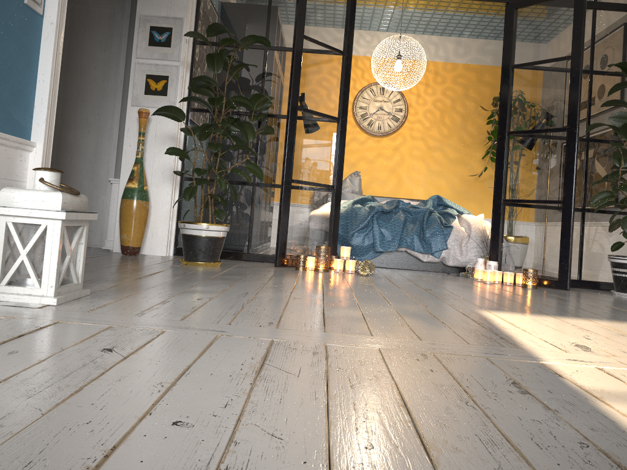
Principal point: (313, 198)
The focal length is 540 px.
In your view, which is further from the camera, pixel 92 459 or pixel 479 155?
pixel 479 155

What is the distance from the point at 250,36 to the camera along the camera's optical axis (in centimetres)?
393

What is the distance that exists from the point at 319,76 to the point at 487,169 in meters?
3.67

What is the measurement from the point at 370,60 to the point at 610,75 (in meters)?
3.31

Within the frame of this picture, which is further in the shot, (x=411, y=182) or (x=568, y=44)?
(x=411, y=182)

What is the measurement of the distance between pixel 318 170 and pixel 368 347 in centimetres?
276

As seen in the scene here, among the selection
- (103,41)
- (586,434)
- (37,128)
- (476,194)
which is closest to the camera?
(586,434)

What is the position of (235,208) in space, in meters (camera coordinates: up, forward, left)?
(-0.09, 4.47, 0.64)

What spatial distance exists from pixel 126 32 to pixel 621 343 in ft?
14.2

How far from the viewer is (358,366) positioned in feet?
4.50

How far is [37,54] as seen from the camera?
226 centimetres

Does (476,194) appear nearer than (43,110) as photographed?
No

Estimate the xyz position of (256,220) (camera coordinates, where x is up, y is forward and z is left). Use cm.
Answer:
(-18, 446, 47)

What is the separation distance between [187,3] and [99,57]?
0.99 m

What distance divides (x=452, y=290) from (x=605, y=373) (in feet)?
6.17

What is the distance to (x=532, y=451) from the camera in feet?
2.97

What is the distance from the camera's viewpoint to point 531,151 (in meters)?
4.28

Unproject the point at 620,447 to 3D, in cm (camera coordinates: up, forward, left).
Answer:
(-44, 96, -54)

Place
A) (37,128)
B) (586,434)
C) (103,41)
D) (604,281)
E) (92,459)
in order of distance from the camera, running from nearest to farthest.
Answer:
1. (92,459)
2. (586,434)
3. (37,128)
4. (604,281)
5. (103,41)

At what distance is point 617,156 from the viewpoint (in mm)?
3902

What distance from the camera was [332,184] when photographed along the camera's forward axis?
14.4ft

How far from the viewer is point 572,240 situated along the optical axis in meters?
3.99

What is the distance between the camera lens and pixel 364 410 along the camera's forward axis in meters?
1.04
